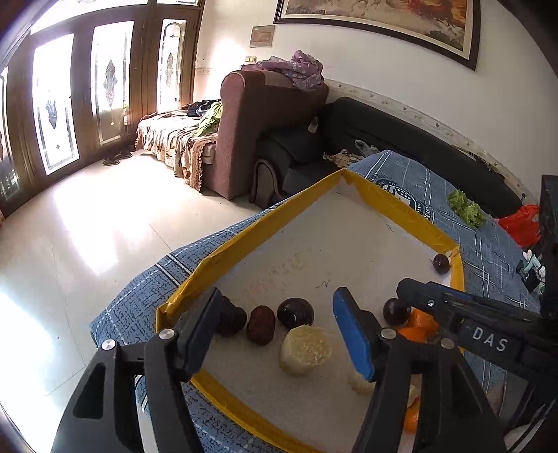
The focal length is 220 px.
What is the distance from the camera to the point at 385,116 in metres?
1.275

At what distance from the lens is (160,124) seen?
5.431 ft

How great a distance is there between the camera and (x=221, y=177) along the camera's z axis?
1.414 m

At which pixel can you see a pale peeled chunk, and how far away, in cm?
(304, 354), 11.7 cm

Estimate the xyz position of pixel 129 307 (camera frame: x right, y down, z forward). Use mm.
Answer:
(-126, 62, 143)

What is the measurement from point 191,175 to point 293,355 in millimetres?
1641

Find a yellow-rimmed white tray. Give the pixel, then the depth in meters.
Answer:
[265,223], 0.193 meters

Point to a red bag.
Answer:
(521, 225)

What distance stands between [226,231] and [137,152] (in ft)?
8.495

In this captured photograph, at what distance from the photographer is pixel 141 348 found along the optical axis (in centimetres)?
6.5

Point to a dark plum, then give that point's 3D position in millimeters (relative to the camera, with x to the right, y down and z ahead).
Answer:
[396,311], at (110, 72, 169)

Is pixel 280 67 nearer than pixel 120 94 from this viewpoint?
Yes

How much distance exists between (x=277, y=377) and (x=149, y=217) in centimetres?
148.5

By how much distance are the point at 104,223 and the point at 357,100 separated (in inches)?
87.08

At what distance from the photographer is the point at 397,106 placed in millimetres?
1287

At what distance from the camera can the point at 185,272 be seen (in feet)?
0.587

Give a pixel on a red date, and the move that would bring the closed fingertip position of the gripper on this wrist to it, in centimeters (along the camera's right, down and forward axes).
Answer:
(261, 325), offset (-1.2, 3.0, 1.2)

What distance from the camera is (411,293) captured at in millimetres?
131

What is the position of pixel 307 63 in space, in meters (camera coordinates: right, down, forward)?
(0.192, -1.107, 1.052)

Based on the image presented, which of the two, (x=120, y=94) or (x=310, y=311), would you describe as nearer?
(x=310, y=311)

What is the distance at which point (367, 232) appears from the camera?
269 mm

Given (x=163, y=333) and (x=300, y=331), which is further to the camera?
(x=300, y=331)
